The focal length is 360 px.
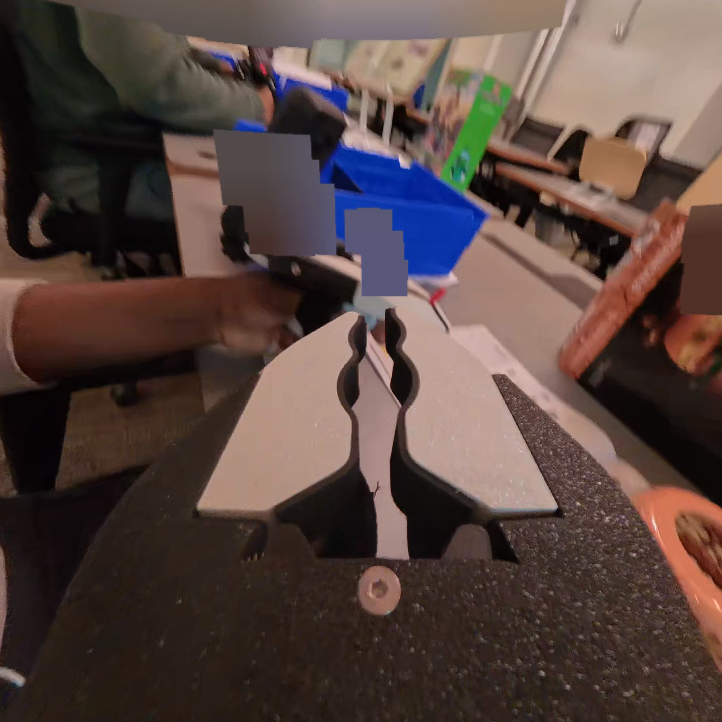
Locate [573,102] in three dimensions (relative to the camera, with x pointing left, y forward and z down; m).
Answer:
(-2.801, 4.342, -3.380)

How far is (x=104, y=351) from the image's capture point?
0.257 meters

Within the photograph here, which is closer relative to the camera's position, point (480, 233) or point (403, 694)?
point (403, 694)

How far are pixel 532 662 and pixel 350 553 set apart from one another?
0.176m

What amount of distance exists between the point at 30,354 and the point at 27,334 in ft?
0.044

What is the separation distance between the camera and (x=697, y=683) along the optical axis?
4.4 centimetres

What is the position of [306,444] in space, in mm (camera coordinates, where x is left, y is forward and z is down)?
(11, 77, 17)

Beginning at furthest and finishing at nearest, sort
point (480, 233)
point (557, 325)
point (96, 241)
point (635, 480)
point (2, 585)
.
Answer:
point (96, 241), point (480, 233), point (557, 325), point (635, 480), point (2, 585)

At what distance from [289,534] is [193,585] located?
0.048 ft

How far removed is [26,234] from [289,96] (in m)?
0.935

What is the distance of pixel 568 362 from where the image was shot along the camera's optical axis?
39.4cm

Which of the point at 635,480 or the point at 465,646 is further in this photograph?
the point at 635,480

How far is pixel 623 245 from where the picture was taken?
160.3 centimetres

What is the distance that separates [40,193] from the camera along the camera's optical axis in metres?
0.814

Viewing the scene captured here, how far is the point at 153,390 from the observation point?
3.666 ft

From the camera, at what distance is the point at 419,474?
0.070m

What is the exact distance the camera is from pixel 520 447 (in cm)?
7.4

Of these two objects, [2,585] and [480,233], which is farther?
[480,233]

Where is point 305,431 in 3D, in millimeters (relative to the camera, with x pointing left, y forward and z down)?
(12, 80, 15)

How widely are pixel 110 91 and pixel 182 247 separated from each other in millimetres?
537

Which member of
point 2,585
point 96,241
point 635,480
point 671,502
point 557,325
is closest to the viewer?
point 671,502

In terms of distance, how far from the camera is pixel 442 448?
0.074 meters

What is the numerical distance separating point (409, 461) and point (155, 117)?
88.5cm
